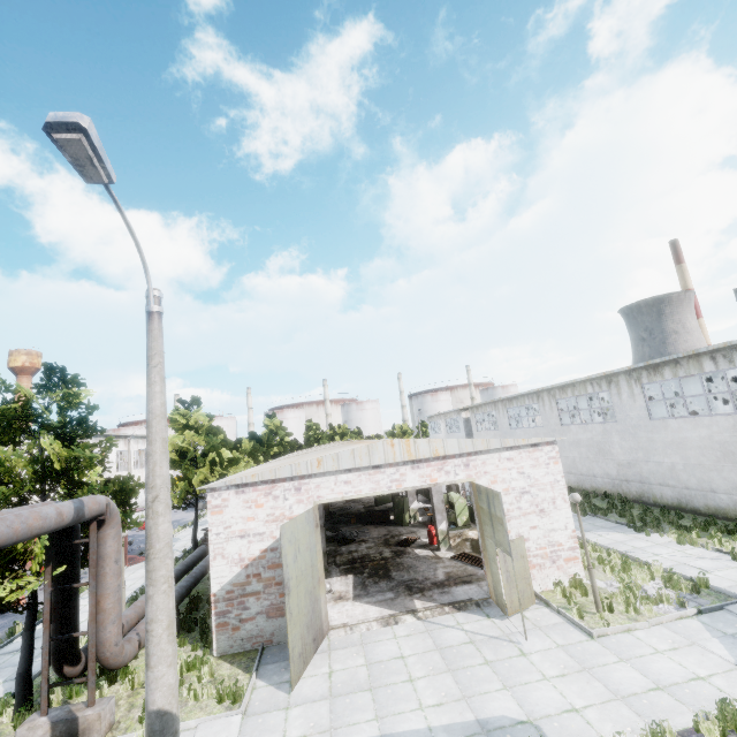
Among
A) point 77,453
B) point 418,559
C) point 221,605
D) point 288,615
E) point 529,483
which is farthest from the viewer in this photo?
point 418,559

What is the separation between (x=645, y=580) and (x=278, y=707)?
11.6 m

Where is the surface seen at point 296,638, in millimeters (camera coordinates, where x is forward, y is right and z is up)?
(9625, -1880, -7053)

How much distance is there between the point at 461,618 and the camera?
11648 mm

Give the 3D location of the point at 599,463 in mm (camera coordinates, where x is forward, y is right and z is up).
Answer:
(25094, 15723, -6469)

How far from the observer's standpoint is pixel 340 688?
9.12m

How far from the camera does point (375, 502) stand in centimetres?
3127

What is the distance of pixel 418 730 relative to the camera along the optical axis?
7535 millimetres

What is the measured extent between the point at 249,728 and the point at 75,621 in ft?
17.3

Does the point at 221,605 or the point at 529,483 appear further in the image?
the point at 529,483

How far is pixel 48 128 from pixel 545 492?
1557 centimetres

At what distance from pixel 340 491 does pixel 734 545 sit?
15831 mm

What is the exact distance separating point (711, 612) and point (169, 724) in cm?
1354

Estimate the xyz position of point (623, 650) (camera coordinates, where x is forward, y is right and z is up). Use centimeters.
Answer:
(921, 638, -704)

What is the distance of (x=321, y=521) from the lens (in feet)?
57.3

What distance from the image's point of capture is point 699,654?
8.71 m

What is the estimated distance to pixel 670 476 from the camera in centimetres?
1998

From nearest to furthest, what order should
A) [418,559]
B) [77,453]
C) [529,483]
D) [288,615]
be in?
1. [288,615]
2. [77,453]
3. [529,483]
4. [418,559]

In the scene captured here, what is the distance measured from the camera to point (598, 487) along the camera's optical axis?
25422 millimetres

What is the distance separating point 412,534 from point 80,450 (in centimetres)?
1691

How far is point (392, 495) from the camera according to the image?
98.2ft

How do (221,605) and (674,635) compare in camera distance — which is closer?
(674,635)

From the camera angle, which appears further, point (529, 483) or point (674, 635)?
point (529, 483)
